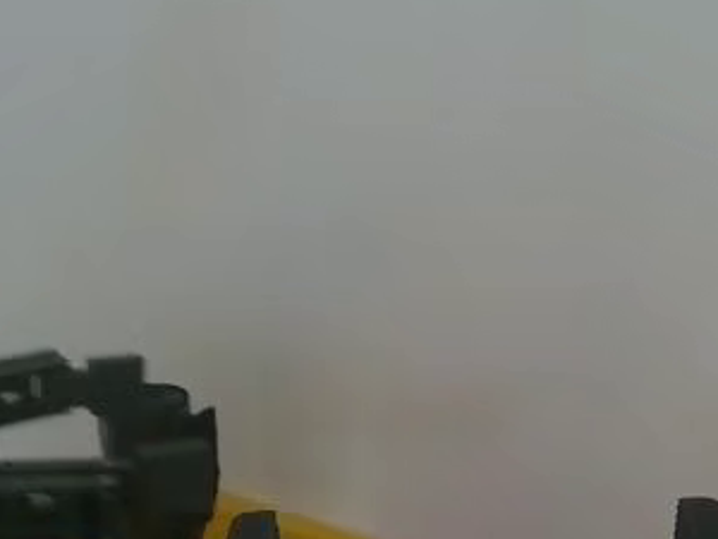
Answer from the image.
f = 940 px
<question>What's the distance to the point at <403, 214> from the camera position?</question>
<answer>Around 0.460 meters.</answer>
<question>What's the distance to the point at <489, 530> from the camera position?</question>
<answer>Around 0.480 meters.</answer>
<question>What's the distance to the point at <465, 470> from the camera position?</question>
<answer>Around 0.480 meters.</answer>
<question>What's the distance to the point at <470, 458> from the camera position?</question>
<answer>Around 0.476 meters.</answer>
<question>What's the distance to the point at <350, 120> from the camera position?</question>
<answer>Around 0.463 meters.</answer>
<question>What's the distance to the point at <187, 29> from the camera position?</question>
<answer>Around 0.505 meters.</answer>
